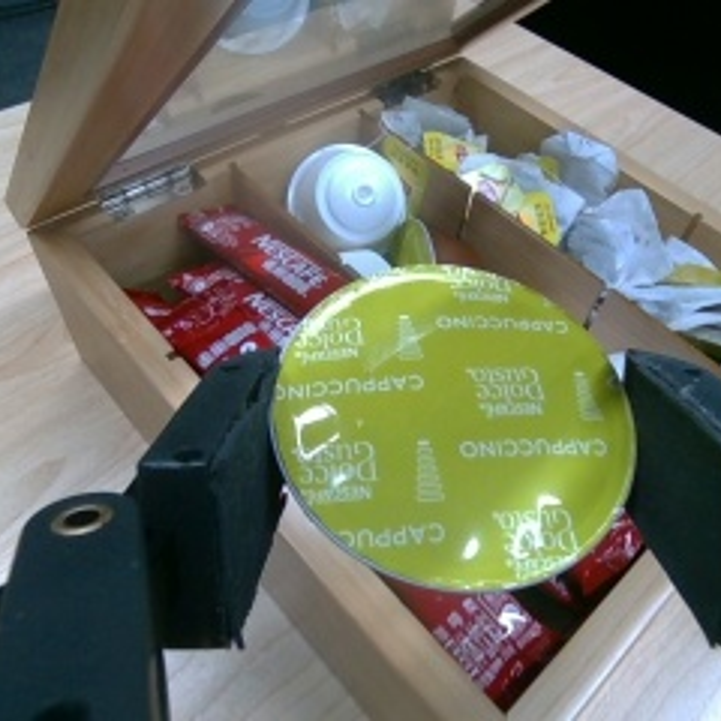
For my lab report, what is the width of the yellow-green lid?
4.6 centimeters
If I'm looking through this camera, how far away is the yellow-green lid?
8.1 centimeters
